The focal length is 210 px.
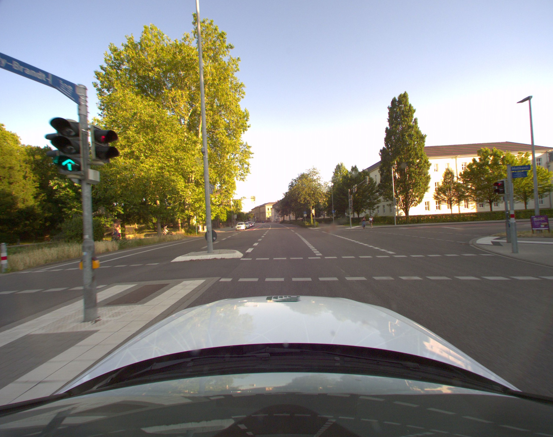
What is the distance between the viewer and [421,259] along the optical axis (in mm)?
7543

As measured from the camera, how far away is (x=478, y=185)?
32818 mm

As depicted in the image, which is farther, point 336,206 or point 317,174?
point 336,206

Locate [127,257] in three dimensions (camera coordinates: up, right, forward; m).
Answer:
(-2.10, -8.18, 11.04)

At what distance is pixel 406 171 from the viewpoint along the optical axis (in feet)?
116

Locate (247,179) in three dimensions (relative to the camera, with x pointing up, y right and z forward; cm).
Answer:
(639, -573, 3570)

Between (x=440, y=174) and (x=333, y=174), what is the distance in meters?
22.4

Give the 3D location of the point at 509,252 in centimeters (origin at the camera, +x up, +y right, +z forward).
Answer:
(-140, 932, 842)

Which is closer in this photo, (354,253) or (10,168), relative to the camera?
(354,253)

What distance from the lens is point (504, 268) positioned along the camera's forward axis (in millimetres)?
6036

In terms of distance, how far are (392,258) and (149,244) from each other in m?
18.1

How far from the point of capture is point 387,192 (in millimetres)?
35440

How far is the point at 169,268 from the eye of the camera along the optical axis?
735cm

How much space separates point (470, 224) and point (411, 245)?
20699 millimetres

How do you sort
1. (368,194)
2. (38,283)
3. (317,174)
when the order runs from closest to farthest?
(38,283) < (317,174) < (368,194)

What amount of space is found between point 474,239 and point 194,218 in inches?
1224

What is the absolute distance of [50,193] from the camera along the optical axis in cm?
3722

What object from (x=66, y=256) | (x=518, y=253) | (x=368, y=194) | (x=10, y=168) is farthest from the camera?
(x=368, y=194)

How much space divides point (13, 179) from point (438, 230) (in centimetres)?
4369

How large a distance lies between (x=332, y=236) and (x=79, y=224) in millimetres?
27930

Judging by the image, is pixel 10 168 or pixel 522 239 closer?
pixel 522 239

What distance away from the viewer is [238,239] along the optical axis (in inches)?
725

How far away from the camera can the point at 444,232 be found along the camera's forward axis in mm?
17170
